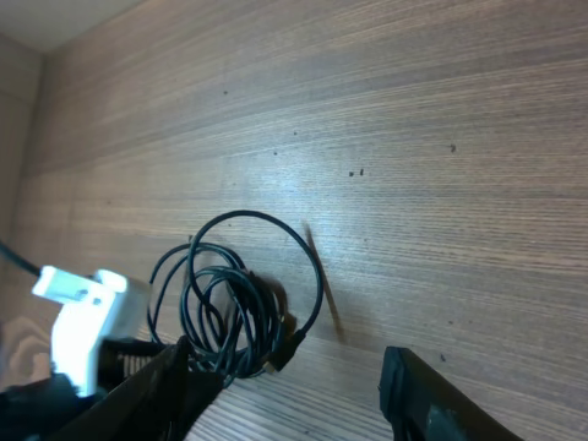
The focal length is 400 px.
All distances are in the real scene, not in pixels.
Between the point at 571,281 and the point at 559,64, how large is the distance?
0.154 meters

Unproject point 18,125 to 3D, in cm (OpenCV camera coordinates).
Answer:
(-58.4, -20.2, 83.0)

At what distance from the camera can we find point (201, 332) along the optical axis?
43.8cm

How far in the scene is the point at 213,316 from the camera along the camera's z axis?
16.96 inches

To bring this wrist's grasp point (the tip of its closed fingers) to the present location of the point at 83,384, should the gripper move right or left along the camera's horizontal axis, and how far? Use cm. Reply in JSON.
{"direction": "left", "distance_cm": 13.3}

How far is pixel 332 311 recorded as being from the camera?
1.177 feet

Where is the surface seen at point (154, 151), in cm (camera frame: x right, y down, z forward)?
(-19.8, -9.8, 56.2)

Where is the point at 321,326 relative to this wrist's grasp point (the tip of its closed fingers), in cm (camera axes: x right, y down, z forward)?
(2.6, 6.2, 26.8)

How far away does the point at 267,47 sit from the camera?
0.460 m

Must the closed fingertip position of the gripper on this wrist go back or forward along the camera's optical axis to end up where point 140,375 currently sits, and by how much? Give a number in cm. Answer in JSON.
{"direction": "back", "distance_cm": 2.0}

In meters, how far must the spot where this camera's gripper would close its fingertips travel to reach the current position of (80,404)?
0.220

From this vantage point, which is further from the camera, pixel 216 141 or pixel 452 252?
pixel 216 141

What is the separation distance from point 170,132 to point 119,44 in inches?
10.07

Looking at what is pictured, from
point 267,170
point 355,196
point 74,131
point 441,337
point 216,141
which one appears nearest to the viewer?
point 441,337

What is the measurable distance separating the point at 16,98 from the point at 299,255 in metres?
0.789

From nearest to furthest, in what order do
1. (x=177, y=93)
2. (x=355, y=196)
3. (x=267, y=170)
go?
(x=355, y=196) → (x=267, y=170) → (x=177, y=93)

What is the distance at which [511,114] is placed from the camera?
29.8 cm

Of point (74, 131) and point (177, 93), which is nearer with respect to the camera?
point (177, 93)

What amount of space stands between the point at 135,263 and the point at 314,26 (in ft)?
1.247

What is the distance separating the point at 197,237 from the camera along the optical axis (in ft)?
1.483

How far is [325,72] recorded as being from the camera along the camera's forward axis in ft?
1.333

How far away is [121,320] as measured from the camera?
26.3cm

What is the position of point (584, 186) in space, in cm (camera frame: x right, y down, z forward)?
(19.4, -2.2, 26.5)

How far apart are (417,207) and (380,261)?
0.055 meters

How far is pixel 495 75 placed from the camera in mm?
309

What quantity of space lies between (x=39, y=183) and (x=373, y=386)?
29.78 inches

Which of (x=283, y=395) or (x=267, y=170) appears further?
(x=267, y=170)
